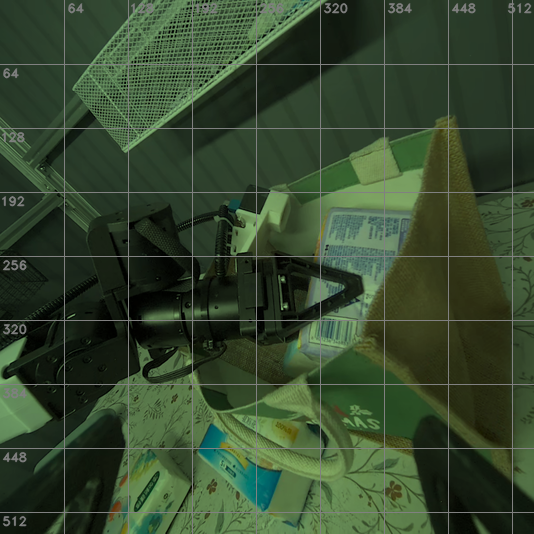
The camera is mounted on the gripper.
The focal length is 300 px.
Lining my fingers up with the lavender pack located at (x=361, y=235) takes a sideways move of 7.8 cm to the right.
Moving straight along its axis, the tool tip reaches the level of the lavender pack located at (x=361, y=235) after 18.6 cm.
